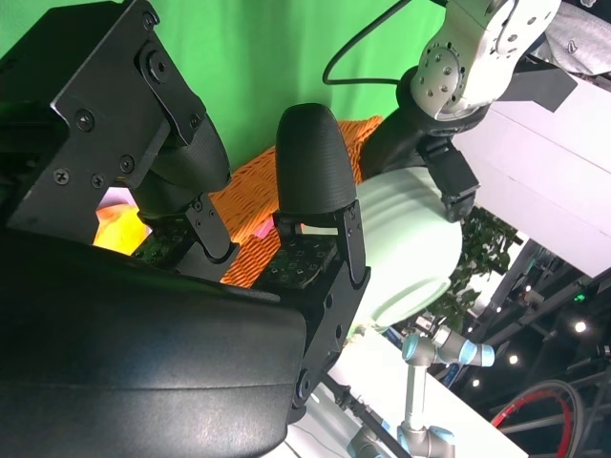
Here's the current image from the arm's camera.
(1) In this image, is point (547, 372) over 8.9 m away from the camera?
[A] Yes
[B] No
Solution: [B] No
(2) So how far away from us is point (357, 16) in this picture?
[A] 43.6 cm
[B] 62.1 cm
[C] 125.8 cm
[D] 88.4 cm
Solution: [A] 43.6 cm
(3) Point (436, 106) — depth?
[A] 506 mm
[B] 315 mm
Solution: [B] 315 mm
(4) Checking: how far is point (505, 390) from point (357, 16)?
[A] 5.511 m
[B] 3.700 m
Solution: [A] 5.511 m
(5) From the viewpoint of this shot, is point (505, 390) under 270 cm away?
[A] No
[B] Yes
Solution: [A] No
